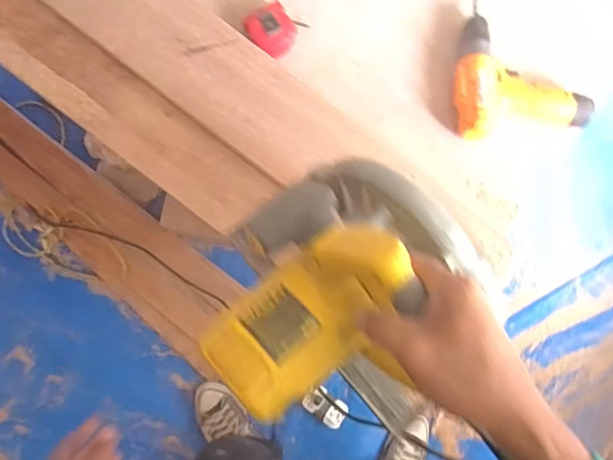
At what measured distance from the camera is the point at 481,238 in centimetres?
68.3

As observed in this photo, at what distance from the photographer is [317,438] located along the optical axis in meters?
1.30

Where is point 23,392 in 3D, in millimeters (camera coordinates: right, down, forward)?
(-667, 385, 1282)

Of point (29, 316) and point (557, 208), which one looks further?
point (557, 208)

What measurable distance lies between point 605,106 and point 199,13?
1.27 meters

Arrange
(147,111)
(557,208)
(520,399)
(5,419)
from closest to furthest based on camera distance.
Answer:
(520,399) → (147,111) → (5,419) → (557,208)

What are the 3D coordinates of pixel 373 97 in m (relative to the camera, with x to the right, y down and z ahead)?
(0.098, -0.190, 0.740)

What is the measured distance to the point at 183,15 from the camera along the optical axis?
716 mm

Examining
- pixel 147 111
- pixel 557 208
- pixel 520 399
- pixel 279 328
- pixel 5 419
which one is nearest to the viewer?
pixel 520 399

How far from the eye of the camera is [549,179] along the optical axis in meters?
1.45

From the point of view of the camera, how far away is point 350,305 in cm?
43.8

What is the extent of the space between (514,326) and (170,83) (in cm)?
111.9

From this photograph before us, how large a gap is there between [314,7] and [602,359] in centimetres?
121.5

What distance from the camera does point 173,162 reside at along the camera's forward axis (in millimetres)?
695

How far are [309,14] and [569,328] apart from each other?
111.8 cm

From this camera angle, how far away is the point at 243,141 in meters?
0.69

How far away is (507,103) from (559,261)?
35.05 inches

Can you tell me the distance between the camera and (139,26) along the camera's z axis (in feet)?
2.33

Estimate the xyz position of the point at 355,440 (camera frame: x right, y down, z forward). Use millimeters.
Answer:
(125, 528, 1287)

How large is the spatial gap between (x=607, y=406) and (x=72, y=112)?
4.721ft

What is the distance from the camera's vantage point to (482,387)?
1.081 feet

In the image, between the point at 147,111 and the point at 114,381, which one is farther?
the point at 114,381

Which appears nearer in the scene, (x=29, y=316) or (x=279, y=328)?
(x=279, y=328)
